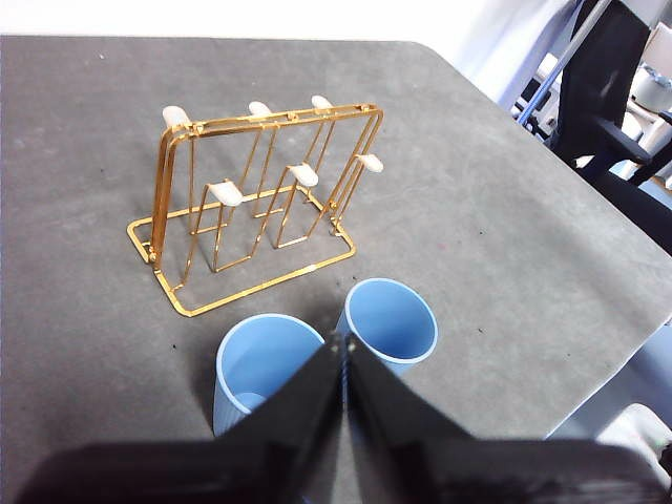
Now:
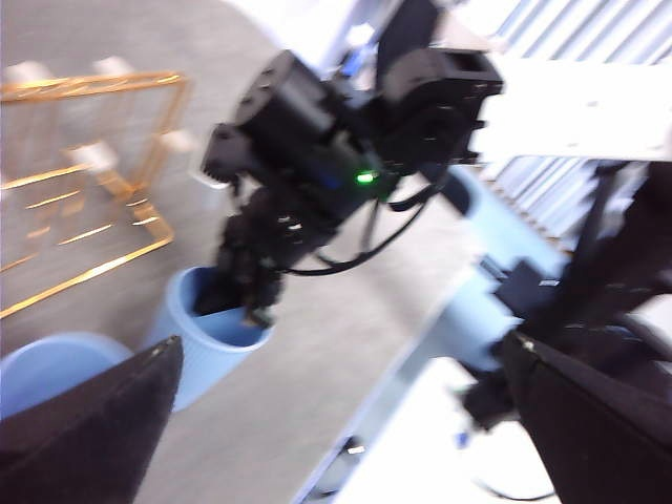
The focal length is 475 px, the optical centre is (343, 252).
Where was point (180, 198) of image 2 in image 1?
[364, 217]
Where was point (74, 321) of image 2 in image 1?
[276, 313]
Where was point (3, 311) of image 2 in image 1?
[226, 298]
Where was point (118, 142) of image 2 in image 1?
[317, 167]
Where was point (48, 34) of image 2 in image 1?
[269, 81]
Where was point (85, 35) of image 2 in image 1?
[297, 81]
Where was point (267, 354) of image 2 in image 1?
[436, 367]
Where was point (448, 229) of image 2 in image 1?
[646, 265]
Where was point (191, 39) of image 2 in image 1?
[382, 79]
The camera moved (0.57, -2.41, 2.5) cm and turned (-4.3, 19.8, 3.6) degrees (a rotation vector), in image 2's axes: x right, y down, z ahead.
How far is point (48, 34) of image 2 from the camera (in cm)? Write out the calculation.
Same point in image 1: (269, 81)
Lens distortion: small
Corrected for the turn = (269, 81) rotated by (4.3, -19.8, -3.6) degrees = (63, 25)
Parallax in x = 63 - 48 = 15 px
Pixels from centre = 63 - 343 = -280 px
Depth = (focal length × move right - pixels from centre × move ahead) / parallax = (475 × 0.57 - (-280) × 2.5) / 15 = (270.75 - (-700)) / 15 = 970.75 / 15 = 64.7 cm
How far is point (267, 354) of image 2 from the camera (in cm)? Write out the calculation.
Same point in image 1: (436, 367)
Lens distortion: small
Corrected for the turn = (436, 367) rotated by (4.3, -19.8, -3.6) degrees = (276, 328)
Parallax in y = 328 - 354 = -26 px
Pixels from centre = 328 - 252 = 76 px
Depth = (focal length × move down - pixels from centre × move ahead) / parallax = (475 × (-2.41) - 76 × 2.5) / (-26) = (-1144.75 - 190) / (-26) = -1334.75 / (-26) = 51.3 cm
